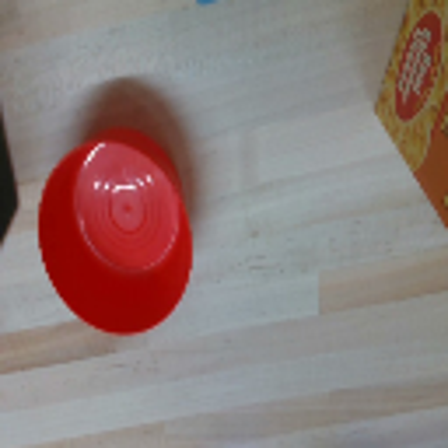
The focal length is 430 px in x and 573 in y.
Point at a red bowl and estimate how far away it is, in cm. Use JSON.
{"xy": [117, 239], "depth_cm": 35.0}
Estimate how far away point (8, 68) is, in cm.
30.5
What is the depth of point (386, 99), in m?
0.301
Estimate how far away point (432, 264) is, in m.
0.364
